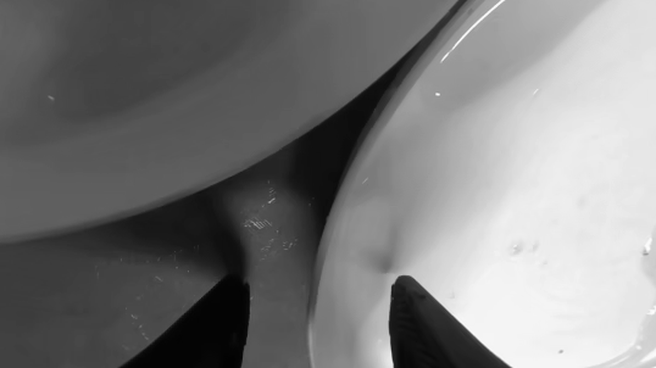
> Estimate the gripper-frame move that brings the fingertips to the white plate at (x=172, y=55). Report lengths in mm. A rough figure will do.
left by 25, up by 57 and back by 0
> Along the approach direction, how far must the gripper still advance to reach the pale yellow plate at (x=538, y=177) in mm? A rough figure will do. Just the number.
12
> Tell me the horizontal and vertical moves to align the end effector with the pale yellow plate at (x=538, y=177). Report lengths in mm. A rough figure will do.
right by 53 and up by 25
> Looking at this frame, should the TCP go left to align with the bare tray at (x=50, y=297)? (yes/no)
Yes.
